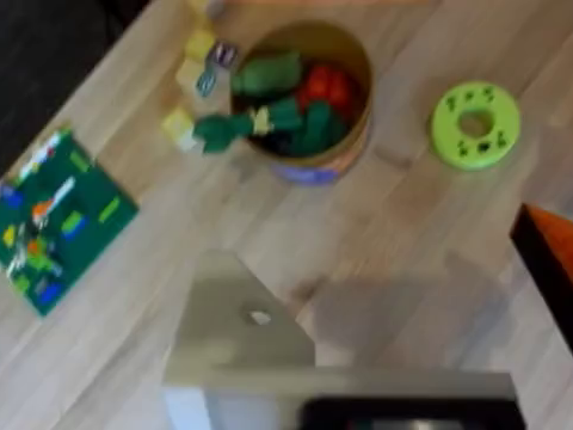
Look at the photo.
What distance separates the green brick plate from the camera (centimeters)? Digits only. 52.7
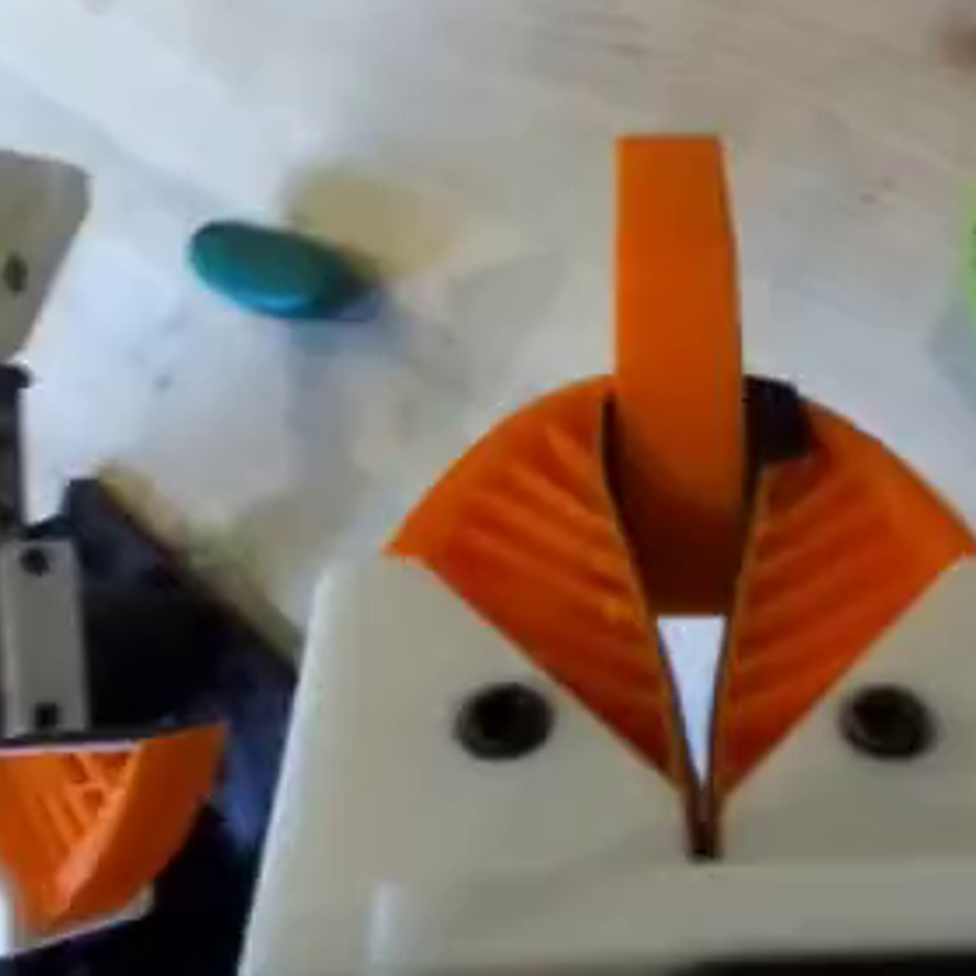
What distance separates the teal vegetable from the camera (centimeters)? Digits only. 46.3
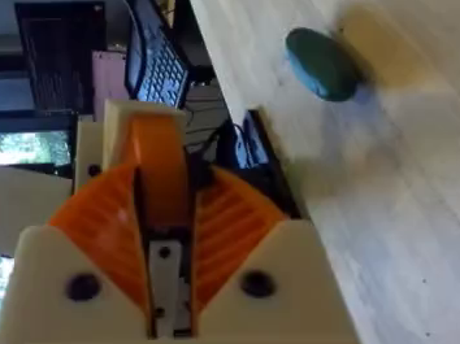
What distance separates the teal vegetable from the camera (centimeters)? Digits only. 32.2
